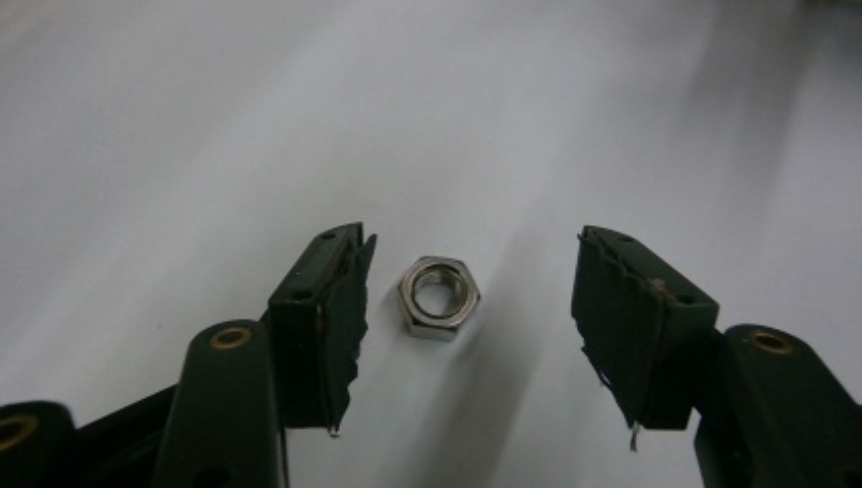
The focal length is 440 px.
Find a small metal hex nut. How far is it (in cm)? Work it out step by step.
Position in the image: (436, 269)
Endpoints: (439, 257), (439, 338)
Apparent size = 338 − 257 = 81 px
Actual size ≈ 2.3 cm
Distance from the camera = focal length × actual size ÷ apparent size = 440 × 2.3 ÷ 81 = 12.5 cm
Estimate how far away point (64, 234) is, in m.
0.13
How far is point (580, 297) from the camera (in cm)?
9.8
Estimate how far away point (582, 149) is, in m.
0.16
